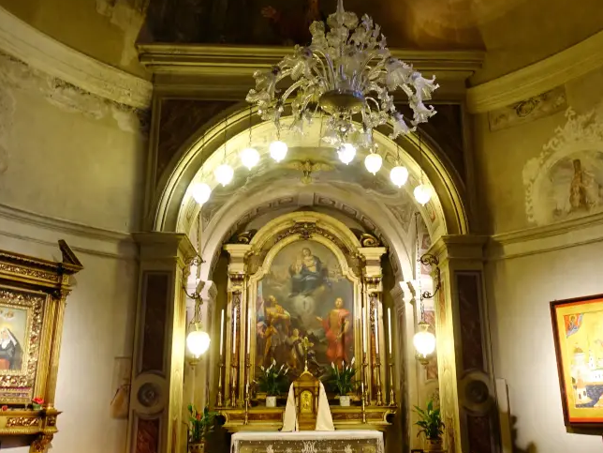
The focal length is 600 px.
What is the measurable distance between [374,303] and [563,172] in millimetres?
5493

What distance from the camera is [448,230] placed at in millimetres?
7759

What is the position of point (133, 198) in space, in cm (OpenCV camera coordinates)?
(-215, -36, 766)

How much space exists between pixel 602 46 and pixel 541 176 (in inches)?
64.1

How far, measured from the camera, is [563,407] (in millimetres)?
6591

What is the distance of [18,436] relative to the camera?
237 inches

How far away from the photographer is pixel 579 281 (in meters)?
6.77

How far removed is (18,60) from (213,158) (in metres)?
2.53

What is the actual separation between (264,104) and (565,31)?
442cm

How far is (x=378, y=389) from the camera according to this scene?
36.9 feet

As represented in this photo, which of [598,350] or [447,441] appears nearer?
[598,350]

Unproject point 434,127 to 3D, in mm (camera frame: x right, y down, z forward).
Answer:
(1819, -1351, 8126)

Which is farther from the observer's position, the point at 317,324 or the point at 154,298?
the point at 317,324

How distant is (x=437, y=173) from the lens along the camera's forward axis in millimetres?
8005

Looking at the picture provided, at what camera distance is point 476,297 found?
7.47 m

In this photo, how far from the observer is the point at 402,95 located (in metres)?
8.21

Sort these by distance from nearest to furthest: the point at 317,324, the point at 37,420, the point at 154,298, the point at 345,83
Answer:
the point at 345,83 → the point at 37,420 → the point at 154,298 → the point at 317,324

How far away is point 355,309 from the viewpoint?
470 inches

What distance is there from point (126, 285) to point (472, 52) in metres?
5.43

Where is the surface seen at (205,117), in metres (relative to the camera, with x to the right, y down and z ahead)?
(-1.28, -1.45, 8.02)

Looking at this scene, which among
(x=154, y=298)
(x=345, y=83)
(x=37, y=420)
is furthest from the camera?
(x=154, y=298)

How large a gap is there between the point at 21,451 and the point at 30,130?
346 cm

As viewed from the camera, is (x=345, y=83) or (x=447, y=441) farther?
(x=447, y=441)
